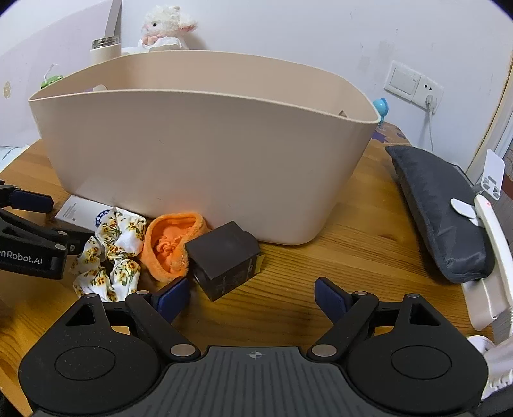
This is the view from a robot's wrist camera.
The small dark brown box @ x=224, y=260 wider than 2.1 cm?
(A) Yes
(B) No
A
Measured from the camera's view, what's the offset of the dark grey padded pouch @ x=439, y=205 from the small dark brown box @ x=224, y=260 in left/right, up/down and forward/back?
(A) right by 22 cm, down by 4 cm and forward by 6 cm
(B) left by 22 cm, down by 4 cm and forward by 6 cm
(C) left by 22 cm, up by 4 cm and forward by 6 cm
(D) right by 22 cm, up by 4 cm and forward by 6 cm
D
